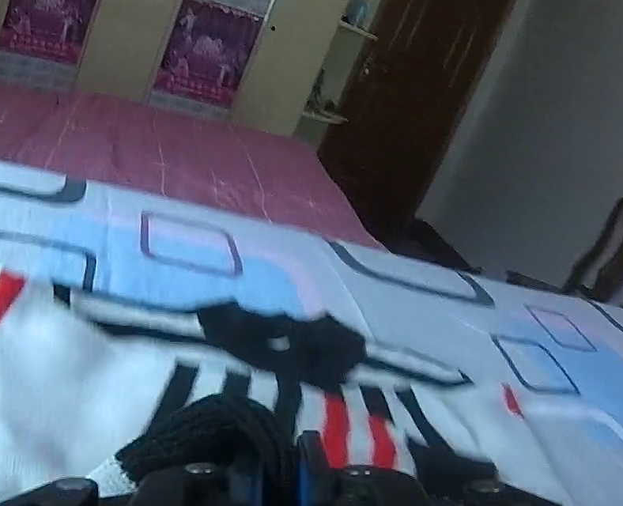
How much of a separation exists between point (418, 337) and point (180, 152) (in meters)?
1.22

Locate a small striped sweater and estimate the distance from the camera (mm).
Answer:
(76, 390), 331 mm

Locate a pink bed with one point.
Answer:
(107, 137)

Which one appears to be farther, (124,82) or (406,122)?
(406,122)

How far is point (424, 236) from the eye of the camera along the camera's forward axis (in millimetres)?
3738

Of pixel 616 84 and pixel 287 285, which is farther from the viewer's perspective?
pixel 616 84

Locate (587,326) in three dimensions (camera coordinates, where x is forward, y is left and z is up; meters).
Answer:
(0.890, -0.455, -0.112)

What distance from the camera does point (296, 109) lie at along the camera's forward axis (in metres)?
2.84

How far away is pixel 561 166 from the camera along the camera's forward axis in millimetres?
2948

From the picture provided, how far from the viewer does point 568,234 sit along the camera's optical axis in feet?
9.25

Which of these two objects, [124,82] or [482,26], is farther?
[482,26]

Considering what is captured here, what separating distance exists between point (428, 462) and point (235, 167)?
141.1 cm

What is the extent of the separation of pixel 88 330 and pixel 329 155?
3.17 metres

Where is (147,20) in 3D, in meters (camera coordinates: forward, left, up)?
(2.383, 0.706, 1.037)

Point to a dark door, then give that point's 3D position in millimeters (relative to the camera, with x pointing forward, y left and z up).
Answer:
(439, 75), at (3490, -798, 1107)

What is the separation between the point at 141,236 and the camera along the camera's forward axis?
57.2 centimetres

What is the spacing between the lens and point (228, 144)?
75.71 inches

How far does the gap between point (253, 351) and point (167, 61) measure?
2.33 m

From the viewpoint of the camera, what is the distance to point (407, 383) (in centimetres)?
51.0

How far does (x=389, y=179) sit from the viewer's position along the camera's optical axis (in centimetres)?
372.3
